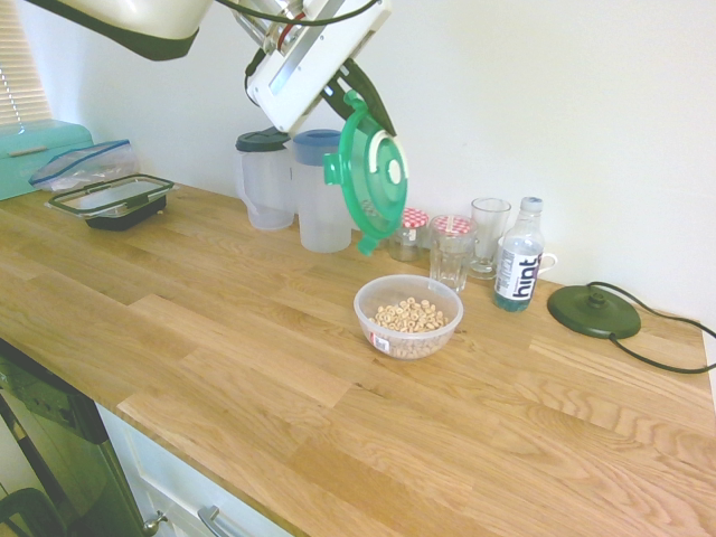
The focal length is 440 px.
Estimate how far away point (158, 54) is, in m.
0.47
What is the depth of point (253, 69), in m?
0.56
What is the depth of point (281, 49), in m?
0.52
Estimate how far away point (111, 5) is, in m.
0.41
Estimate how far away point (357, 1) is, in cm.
47.7
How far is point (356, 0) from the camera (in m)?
0.48
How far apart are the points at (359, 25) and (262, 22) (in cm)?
11.1
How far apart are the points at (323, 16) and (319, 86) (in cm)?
7.4
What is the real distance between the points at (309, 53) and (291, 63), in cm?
2.8
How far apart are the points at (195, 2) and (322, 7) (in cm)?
13.6
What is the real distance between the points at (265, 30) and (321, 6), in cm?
6.9
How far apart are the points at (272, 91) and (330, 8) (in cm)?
12.0
